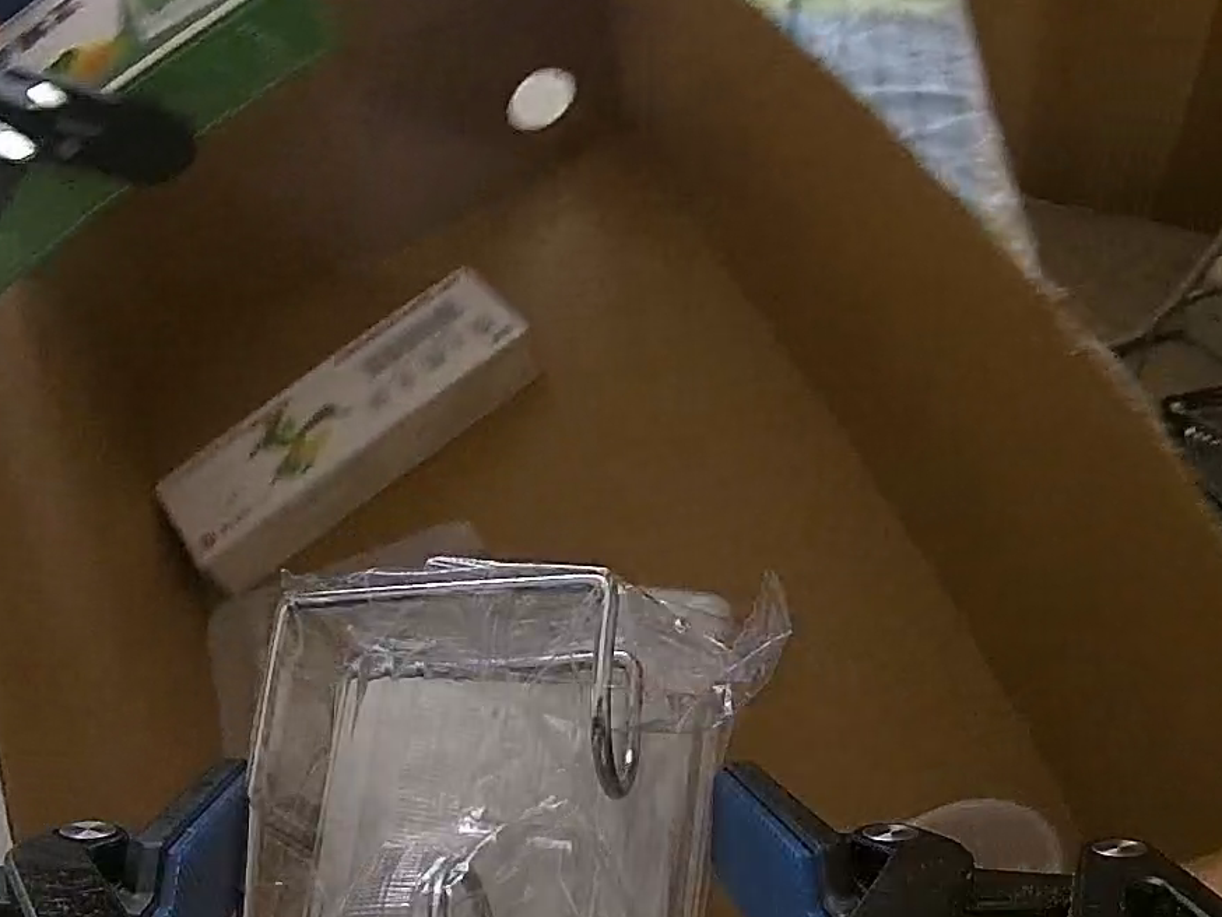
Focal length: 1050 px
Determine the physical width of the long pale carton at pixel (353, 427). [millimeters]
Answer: 46 mm
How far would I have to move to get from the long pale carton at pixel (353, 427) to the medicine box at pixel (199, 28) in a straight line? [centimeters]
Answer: 14.1 cm
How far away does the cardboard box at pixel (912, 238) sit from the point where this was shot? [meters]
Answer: 0.211 m
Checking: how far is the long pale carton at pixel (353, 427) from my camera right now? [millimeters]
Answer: 323 mm
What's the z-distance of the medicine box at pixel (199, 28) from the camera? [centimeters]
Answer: 20.8 cm
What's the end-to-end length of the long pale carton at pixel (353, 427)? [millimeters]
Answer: 128 mm
